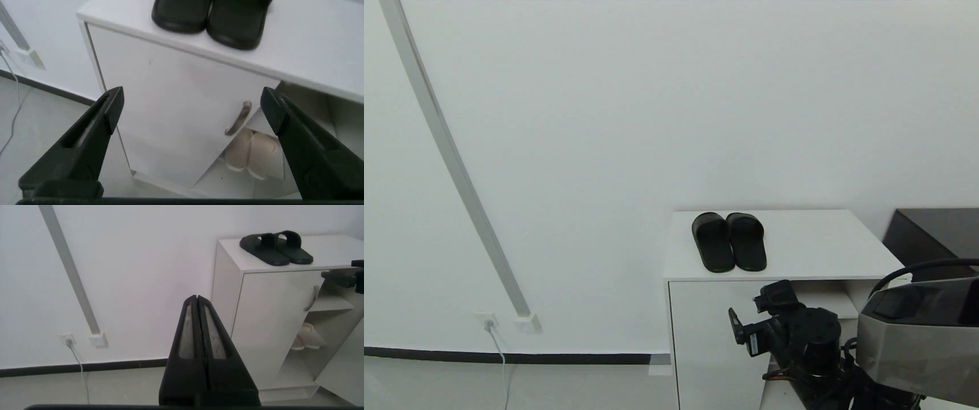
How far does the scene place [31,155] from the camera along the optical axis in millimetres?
835

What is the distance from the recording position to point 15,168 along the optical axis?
80.2cm

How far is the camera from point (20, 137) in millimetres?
876

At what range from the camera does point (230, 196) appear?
677mm

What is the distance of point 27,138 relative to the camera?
87.6 centimetres
